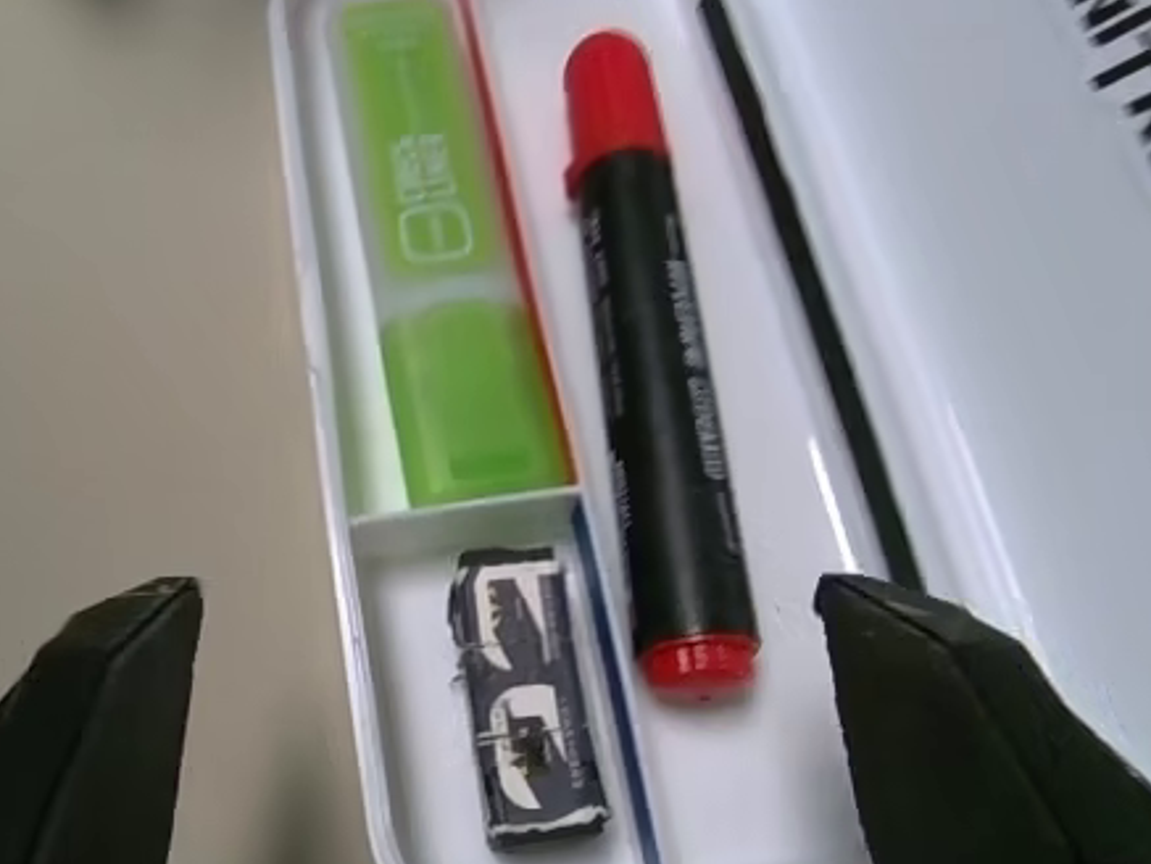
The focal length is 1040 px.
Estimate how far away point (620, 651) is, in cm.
15.1
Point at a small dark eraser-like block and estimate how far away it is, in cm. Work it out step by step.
Position in the image: (509, 615)
Edges: (501, 549), (551, 839)
Apparent span = sqrt((551 - 501)^2 + (839 - 549)^2) = 294 px
True span: about 4.2 cm
Distance = focal length * true span / apparent span = 1040 * 4.2 / 294 = 14.9 cm
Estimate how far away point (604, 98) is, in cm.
18.1
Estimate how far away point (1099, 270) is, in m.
0.14
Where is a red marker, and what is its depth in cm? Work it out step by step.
Position in the image: (691, 596)
Edges: (602, 372), (706, 357)
Apparent span = sqrt((706 - 602)^2 + (372 - 357)^2) = 105 px
True span: about 1.6 cm
Distance = focal length * true span / apparent span = 1040 * 1.6 / 105 = 15.8 cm
